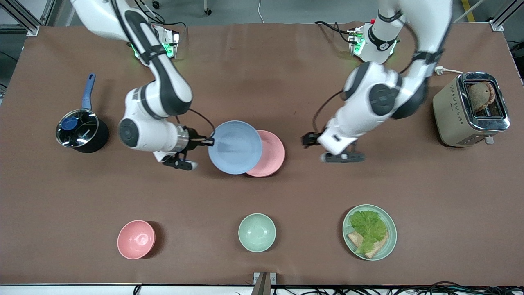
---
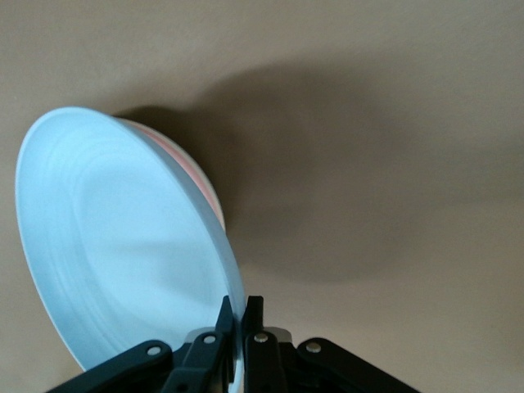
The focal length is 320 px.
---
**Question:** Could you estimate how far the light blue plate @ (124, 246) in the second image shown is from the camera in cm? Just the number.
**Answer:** 22.2

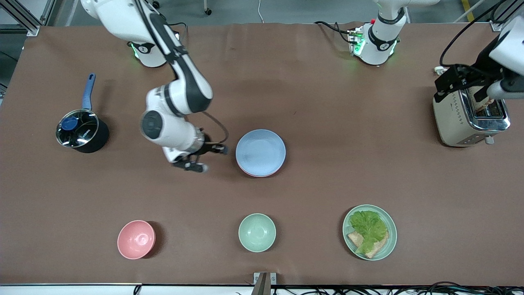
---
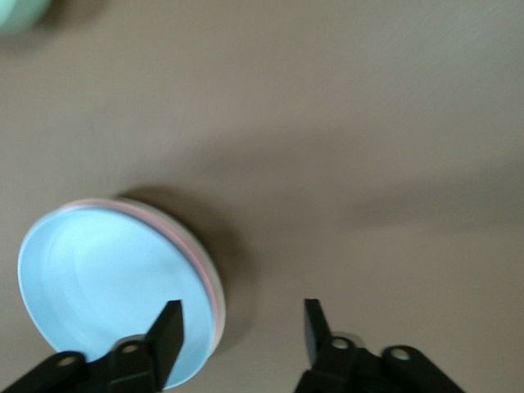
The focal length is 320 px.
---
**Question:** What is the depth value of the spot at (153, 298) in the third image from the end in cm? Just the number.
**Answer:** 22.4

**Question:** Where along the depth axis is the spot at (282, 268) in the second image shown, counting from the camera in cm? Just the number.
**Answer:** 31.1

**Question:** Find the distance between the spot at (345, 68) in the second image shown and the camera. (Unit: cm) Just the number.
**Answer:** 21.7

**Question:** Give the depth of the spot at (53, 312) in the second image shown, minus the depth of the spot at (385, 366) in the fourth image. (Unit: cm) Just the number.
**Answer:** 12.1

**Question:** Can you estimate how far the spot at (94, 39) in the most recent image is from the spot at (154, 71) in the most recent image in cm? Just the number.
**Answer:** 6.1

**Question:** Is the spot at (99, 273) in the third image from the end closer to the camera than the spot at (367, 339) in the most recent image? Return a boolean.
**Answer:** True

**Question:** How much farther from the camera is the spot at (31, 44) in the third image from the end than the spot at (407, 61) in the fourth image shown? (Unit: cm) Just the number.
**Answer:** 5.6

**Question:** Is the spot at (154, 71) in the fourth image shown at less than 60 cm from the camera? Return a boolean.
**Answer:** True

